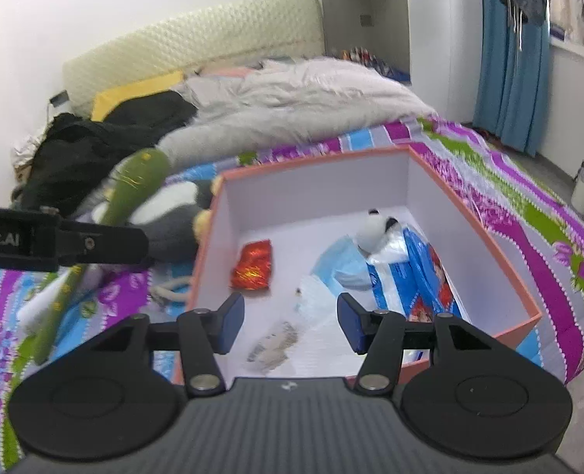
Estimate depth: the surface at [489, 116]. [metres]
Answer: 1.744m or so.
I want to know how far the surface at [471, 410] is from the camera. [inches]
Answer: It's 1.7in away.
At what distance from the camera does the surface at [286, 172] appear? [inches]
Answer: Around 17.4in.
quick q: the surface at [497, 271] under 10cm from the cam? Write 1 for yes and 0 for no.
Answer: 0
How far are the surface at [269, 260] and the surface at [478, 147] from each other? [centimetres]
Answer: Estimated: 62.0cm.
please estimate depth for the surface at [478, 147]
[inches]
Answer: Roughly 24.3in.
